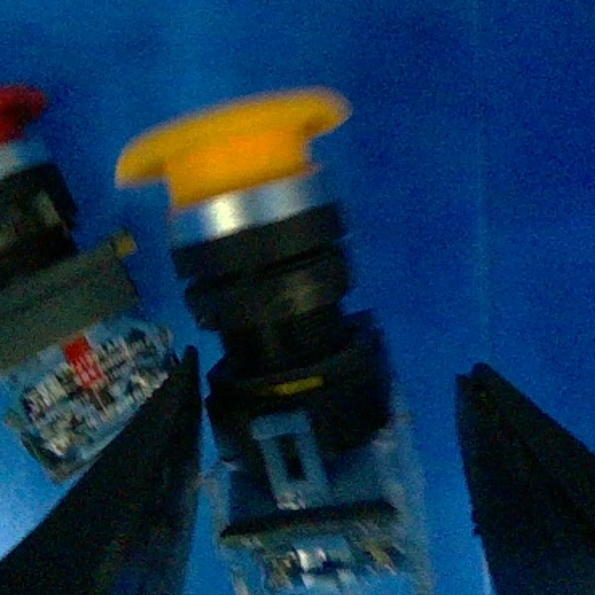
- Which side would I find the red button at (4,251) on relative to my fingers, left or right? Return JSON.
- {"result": "left"}
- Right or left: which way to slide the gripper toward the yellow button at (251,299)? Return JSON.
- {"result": "left"}
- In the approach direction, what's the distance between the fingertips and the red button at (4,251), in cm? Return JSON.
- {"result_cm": 2.8}
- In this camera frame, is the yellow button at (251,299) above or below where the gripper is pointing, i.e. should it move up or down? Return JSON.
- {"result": "up"}
